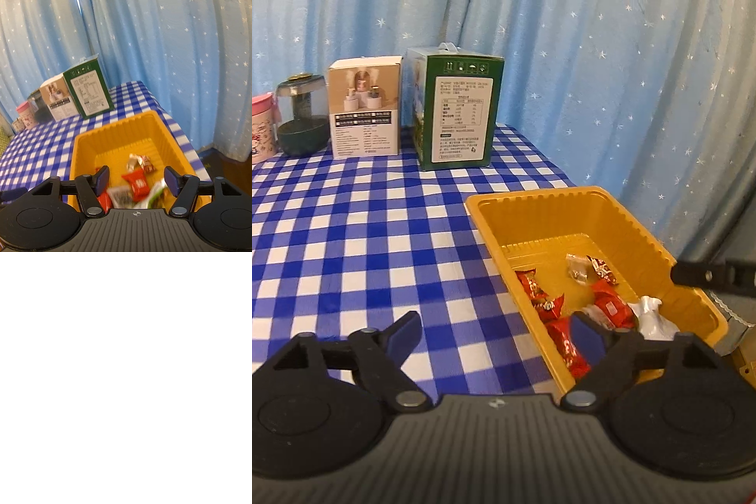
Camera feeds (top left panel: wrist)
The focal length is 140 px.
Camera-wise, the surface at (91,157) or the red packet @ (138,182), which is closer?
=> Pretty sure it's the red packet @ (138,182).
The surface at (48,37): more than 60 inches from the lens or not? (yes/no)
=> no
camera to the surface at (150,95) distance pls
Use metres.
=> 0.563 metres, roughly.
